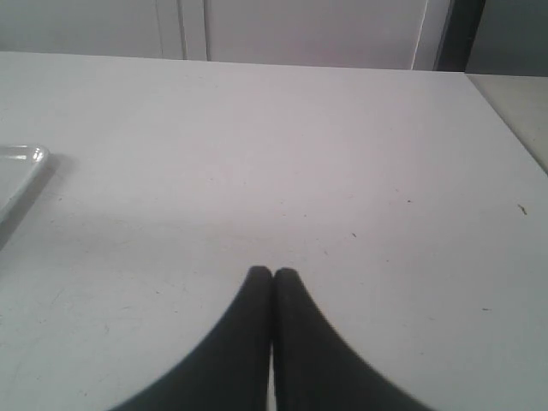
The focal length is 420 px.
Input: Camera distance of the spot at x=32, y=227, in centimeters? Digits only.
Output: 36.7
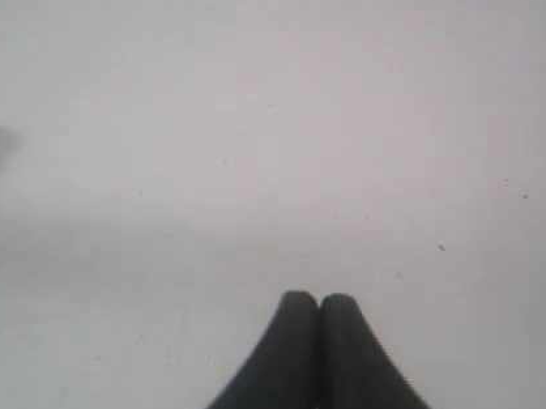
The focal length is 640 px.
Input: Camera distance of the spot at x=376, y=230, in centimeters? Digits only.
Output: 37.8
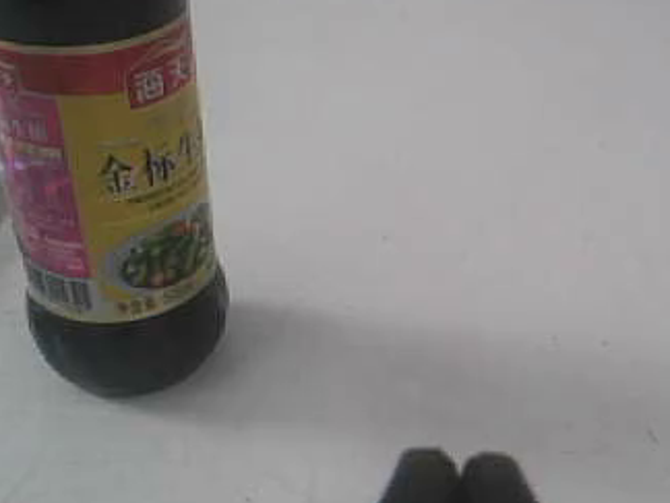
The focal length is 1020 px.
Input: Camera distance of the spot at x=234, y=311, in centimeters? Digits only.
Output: 39.8
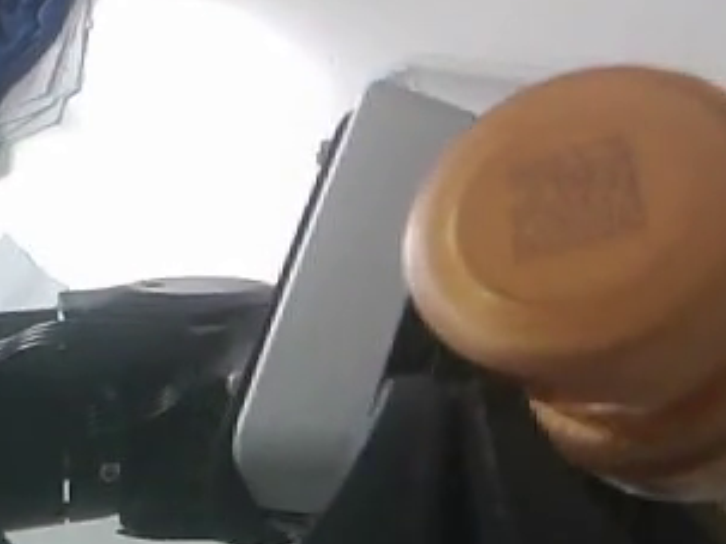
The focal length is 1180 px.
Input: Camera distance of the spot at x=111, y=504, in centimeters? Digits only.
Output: 31.8
